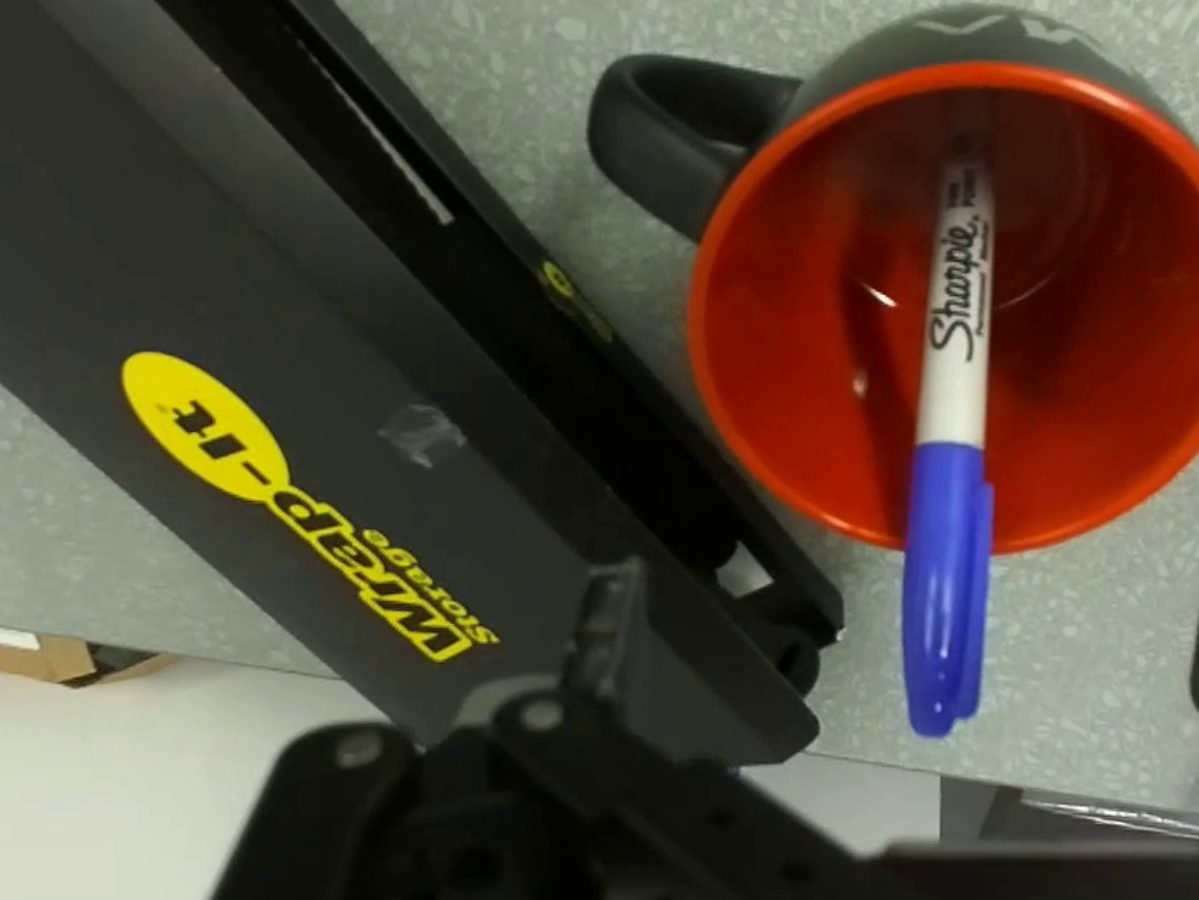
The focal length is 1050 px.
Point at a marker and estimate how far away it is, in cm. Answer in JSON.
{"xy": [947, 498], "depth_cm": 18.4}
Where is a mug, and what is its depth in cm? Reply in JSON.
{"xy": [789, 362], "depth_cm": 21.2}
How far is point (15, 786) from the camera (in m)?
0.68
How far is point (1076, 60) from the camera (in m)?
0.15
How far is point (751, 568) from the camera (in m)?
0.31
